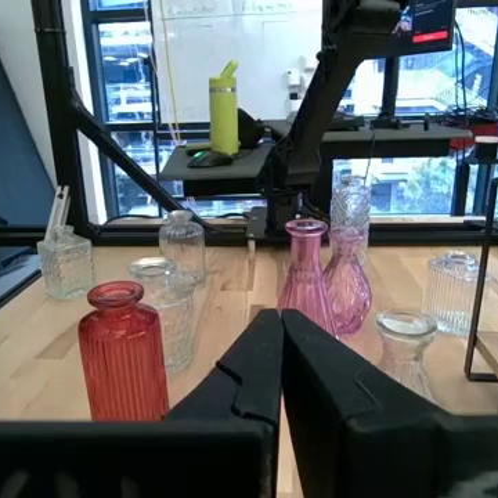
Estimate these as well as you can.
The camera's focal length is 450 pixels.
Q: Taking min over x of the image's centre point and the red vase at [118, 331], which would be picked, the object or the centre? Answer in JSON.
A: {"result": "the object"}
Q: If the ribbed pink vase at [303, 296] stays put and the red vase at [118, 331] is nudged sideways toward it, is the red vase at [118, 331] nudged right or left? Answer in JSON.
A: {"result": "right"}
